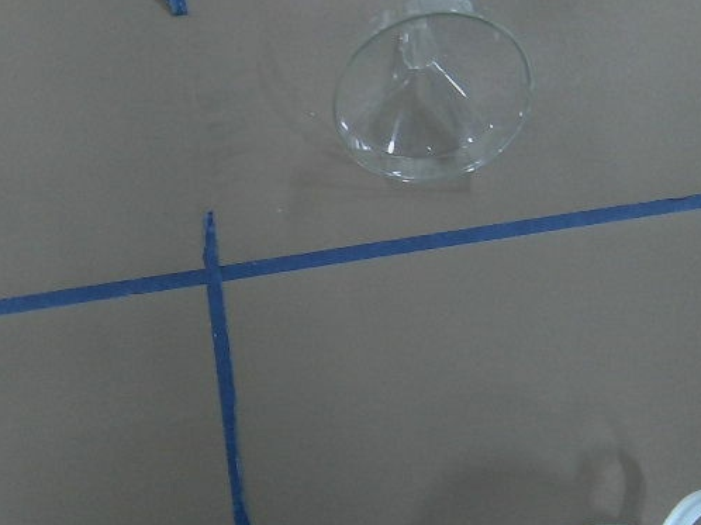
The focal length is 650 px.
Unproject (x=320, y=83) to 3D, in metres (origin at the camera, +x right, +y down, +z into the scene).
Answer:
(-0.020, -0.116, 0.426)

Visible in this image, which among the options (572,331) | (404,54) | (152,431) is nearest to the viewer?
(152,431)

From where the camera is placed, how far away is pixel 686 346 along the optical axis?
410 millimetres

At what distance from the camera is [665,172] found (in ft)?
1.415

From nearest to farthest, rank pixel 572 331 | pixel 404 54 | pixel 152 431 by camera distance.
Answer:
pixel 152 431 < pixel 572 331 < pixel 404 54

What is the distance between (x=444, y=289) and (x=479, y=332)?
1.34 inches

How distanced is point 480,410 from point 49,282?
0.269 meters

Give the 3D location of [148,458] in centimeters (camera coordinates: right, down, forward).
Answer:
(-11.6, 11.3, 37.2)

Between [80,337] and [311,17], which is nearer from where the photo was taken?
[80,337]

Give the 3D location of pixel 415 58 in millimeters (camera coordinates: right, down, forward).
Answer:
(43, -134, 434)

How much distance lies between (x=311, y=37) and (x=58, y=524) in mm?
334

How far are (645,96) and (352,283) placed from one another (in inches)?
9.21

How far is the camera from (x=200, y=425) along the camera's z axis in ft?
1.240

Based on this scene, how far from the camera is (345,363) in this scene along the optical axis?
39.1 centimetres

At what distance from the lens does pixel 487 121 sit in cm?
42.9

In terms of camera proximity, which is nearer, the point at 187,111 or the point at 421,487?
the point at 421,487

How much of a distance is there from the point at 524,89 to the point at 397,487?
26.6cm

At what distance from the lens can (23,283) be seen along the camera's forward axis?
15.23 inches

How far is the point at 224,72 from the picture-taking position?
1.388 ft

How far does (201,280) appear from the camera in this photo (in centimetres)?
39.5

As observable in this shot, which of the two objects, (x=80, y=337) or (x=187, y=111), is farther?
(x=187, y=111)

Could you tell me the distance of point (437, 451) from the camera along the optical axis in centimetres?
38.5

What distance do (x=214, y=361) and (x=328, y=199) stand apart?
0.121 meters
